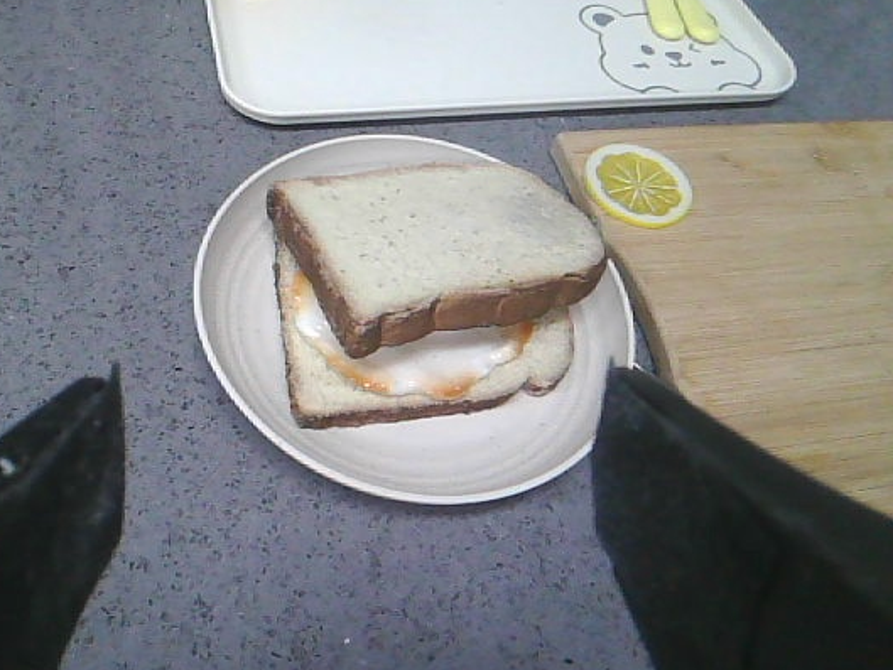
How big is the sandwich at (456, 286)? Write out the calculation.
Actual span ≈ 14.2 cm
Edge pixels: (280, 307), (603, 270)
Apparent span = sqrt((603 - 280)^2 + (307 - 270)^2) = 325 px
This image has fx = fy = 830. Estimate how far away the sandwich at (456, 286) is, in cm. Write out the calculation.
Distance from the camera = focal length * actual span / apparent span = 830 * 14.2 / 325 = 36.3 cm
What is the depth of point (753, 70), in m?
0.560
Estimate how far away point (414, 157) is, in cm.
43.4
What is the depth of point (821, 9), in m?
0.628
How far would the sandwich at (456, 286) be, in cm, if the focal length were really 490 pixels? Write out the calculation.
Distance from the camera = focal length * actual span / apparent span = 490 * 14.2 / 325 = 21.4 cm
